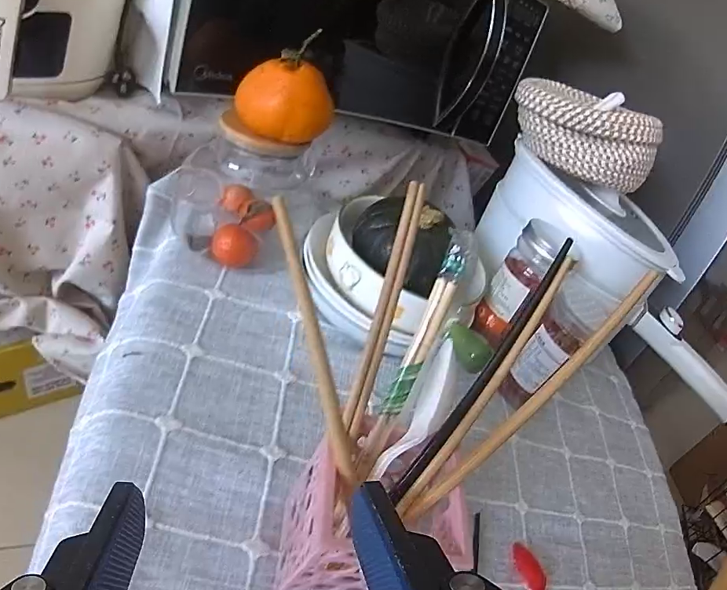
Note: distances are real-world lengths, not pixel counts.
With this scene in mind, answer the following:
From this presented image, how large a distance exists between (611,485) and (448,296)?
35.9 cm

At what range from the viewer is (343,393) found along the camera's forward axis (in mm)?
378

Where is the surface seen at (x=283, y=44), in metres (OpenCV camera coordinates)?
(-0.069, -0.268, 0.458)

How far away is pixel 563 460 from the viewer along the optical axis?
1.413 ft

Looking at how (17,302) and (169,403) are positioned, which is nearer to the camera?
(169,403)

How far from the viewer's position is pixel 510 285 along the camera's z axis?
436mm

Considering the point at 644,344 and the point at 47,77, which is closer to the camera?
the point at 47,77

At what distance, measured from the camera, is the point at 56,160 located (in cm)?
39.6

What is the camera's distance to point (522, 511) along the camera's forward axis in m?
0.365

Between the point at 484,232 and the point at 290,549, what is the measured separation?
443 mm

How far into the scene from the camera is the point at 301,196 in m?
0.500

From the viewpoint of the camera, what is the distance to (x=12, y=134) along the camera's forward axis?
369 millimetres

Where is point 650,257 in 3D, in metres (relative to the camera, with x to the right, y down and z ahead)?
(0.298, -0.049, 0.433)

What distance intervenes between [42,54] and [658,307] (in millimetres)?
759

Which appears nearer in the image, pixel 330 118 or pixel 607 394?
pixel 330 118

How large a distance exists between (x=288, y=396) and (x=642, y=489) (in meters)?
0.417

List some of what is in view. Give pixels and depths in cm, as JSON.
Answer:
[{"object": "black chopstick", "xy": [481, 379], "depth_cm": 24.7}, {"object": "pink lattice utensil holder", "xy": [328, 540], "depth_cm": 18.1}, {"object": "microwave", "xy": [344, 6], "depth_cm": 45.8}, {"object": "white pot", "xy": [579, 242], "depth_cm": 45.2}, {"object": "dark squash", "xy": [376, 231], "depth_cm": 40.7}, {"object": "red spoon", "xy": [530, 567], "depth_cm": 31.7}]

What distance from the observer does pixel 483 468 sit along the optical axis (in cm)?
38.2
